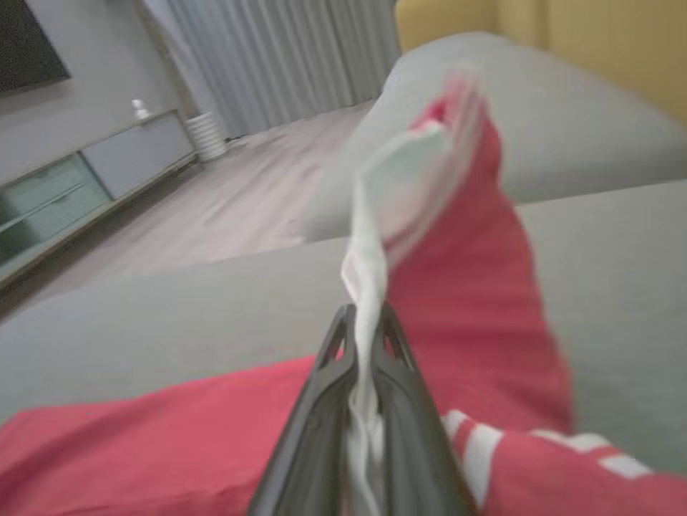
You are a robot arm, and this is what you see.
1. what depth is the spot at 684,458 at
0.112 metres.
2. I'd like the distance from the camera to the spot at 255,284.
0.330 metres.
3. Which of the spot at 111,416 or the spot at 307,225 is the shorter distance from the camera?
The spot at 111,416.
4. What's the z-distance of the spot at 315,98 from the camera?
3.585 metres.
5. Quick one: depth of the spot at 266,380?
0.187 metres.
